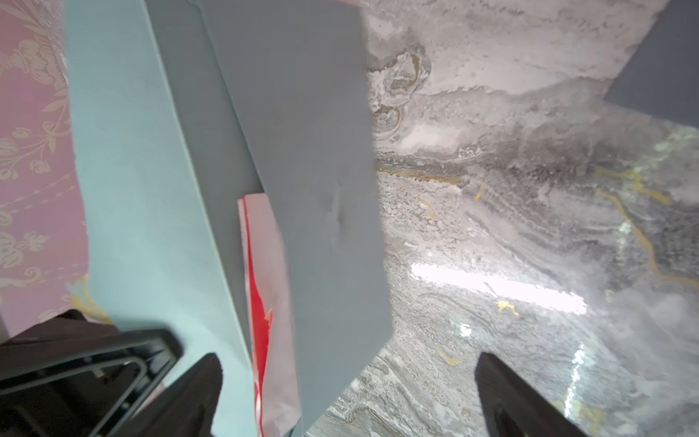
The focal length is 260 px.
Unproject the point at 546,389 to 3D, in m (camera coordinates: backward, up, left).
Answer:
(-0.167, -0.100, -0.124)

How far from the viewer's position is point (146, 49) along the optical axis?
85 mm

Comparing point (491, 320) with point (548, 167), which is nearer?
point (548, 167)

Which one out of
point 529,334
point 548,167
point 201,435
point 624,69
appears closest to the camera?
point 201,435

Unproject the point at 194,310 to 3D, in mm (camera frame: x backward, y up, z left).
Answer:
(-112, -37, 67)

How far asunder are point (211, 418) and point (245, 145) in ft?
0.31

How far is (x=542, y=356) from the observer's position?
0.16 metres

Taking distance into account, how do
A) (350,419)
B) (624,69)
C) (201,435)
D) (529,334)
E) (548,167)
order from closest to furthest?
(201,435) → (624,69) → (548,167) → (529,334) → (350,419)

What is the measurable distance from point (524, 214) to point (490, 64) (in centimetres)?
7.4

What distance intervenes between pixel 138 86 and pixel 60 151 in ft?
2.01

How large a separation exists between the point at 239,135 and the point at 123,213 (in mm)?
55

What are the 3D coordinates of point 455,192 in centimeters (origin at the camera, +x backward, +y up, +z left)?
(-15.8, 1.4, -6.3)

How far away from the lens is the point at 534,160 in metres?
0.13

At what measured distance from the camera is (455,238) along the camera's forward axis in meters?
0.17

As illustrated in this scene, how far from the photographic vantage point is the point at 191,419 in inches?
3.14

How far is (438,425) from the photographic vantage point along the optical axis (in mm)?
227

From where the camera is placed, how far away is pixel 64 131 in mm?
483

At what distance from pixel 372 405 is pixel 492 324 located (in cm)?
16.3

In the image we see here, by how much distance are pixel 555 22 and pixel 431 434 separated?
285mm

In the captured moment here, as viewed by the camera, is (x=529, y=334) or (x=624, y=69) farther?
(x=529, y=334)

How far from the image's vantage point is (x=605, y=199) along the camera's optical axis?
0.407 feet

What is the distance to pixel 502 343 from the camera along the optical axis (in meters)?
0.17

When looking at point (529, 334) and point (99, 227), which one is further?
point (529, 334)
